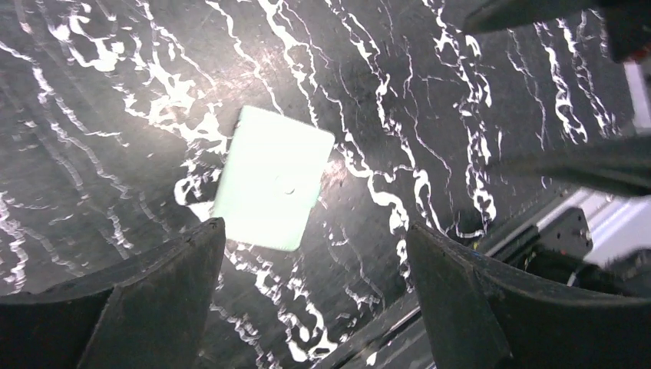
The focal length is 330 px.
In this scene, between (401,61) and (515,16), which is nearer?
(515,16)

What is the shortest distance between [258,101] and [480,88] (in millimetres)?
237

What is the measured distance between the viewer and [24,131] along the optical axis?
0.737 feet

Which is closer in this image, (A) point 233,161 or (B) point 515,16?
(B) point 515,16

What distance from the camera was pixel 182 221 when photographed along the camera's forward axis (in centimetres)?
26.6

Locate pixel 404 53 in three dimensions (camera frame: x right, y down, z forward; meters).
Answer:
(0.081, -0.128, 0.315)

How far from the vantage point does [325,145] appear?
275 millimetres

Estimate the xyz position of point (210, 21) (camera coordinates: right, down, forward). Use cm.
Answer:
(-8.4, -12.9, 25.6)

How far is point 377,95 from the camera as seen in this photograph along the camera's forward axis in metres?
0.311

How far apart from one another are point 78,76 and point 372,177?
0.248m

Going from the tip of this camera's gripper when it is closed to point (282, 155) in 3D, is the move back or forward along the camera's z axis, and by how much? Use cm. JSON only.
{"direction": "forward", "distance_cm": 11.5}

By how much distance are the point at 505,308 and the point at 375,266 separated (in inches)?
10.46

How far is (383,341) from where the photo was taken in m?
0.351

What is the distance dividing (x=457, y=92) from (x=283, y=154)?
200 millimetres

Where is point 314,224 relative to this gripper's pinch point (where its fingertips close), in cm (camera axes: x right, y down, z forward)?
(-0.2, 1.6, 15.5)

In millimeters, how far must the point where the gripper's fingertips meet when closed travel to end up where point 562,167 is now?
128

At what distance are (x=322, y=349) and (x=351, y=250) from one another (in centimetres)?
10.1

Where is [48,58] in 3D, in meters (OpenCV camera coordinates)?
(-0.186, -0.088, 0.224)

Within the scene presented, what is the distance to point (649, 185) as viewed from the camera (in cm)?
16.2

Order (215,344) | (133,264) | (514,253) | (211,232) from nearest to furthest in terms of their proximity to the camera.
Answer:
(133,264) < (211,232) < (215,344) < (514,253)

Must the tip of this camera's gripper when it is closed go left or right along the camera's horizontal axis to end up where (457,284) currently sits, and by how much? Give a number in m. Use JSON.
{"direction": "right", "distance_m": 0.042}

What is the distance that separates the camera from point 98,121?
238mm

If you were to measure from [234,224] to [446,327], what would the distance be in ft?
0.629

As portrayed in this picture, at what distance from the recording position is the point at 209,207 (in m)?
0.271

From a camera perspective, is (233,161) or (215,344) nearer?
(233,161)

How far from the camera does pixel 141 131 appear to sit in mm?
249

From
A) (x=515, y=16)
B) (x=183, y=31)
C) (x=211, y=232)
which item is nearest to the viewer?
(x=211, y=232)
